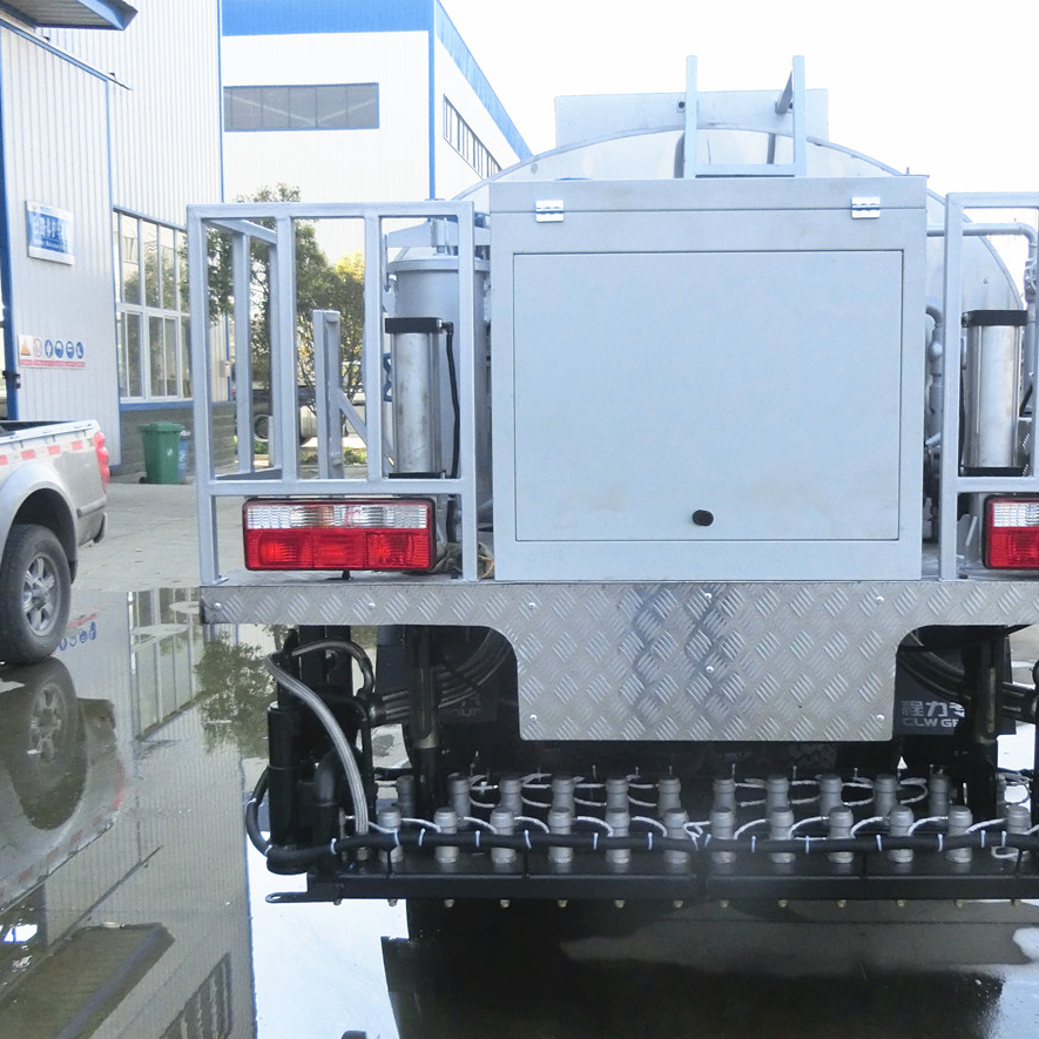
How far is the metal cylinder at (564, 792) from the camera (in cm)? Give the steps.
Edges: (569, 775), (569, 814)
Real size ≈ 8.9 cm
Size in the image = 814 - 775 = 39 px
Focal length ≈ 1020 px
Distance from the camera = focal length · real size / size in the image = 1020 · 8.9 / 39 = 232.8 cm
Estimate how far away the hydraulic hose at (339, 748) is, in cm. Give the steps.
Edges: (272, 656), (367, 832)
Real size ≈ 41.3 cm
Size in the image = √((367 - 272)² + (832 - 656)²) = 200 px
Distance from the camera = focal length · real size / size in the image = 1020 · 41.3 / 200 = 210.6 cm
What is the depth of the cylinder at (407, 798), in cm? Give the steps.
Edges: (405, 774), (407, 818)
Real size ≈ 9.4 cm
Size in the image = √((407 - 405)² + (818 - 774)²) = 44 px
Distance from the camera = focal length · real size / size in the image = 1020 · 9.4 / 44 = 217.9 cm
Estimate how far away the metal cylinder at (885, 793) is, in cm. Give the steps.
Edges: (884, 774), (884, 817)
Real size ≈ 9.9 cm
Size in the image = 817 - 774 = 43 px
Distance from the camera = focal length · real size / size in the image = 1020 · 9.9 / 43 = 234.8 cm
